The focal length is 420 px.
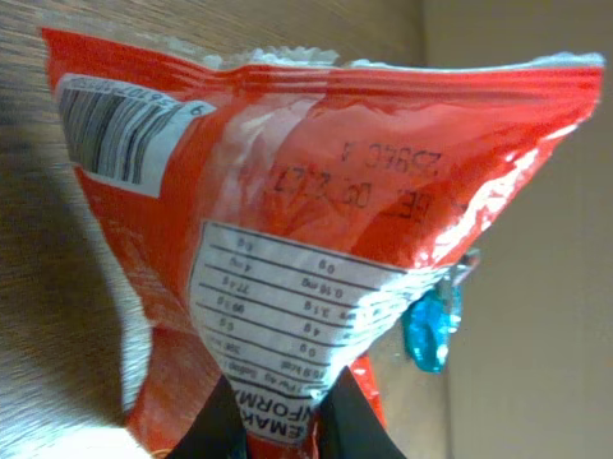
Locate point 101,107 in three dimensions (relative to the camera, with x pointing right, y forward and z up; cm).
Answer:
(-4.9, 9.5, 2.9)

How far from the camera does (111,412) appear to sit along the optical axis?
142 millimetres

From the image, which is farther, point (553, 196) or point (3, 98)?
point (553, 196)

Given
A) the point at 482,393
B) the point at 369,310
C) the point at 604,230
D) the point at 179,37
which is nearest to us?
the point at 369,310

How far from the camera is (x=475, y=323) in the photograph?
0.604 metres

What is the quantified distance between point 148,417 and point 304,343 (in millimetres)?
106

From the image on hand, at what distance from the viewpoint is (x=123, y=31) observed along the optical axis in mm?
152

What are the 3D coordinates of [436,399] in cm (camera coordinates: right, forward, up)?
(17.5, 57.2, -23.2)

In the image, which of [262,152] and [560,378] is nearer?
[262,152]

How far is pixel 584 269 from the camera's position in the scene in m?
0.524

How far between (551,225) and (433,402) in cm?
27.4

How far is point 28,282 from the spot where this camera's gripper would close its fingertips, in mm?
84

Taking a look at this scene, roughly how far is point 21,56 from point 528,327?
2.024 ft

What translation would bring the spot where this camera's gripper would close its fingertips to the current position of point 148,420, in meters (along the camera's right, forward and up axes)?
(-0.051, 0.051, -0.034)

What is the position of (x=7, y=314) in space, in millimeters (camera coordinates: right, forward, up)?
(-86, 113, -24)

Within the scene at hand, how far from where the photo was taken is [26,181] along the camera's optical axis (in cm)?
12.0

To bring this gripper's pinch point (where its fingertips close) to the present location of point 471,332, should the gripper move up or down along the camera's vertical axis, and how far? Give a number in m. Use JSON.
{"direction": "down", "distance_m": 0.114}

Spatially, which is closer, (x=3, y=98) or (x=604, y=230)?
(x=3, y=98)

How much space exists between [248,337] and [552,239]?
0.563 meters

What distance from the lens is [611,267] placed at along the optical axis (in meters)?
0.509

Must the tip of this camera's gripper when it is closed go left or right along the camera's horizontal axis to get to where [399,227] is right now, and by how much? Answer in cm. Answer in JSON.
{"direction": "right", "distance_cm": 2.1}

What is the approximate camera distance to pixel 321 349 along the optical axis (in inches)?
2.74

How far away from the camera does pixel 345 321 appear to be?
0.226 feet

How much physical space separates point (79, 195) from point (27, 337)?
0.047 metres

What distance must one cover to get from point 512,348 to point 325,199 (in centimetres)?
60.7

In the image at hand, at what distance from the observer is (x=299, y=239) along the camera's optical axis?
7.1 centimetres

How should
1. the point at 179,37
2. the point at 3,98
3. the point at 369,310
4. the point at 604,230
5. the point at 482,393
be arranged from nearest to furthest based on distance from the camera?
the point at 369,310 → the point at 3,98 → the point at 179,37 → the point at 604,230 → the point at 482,393
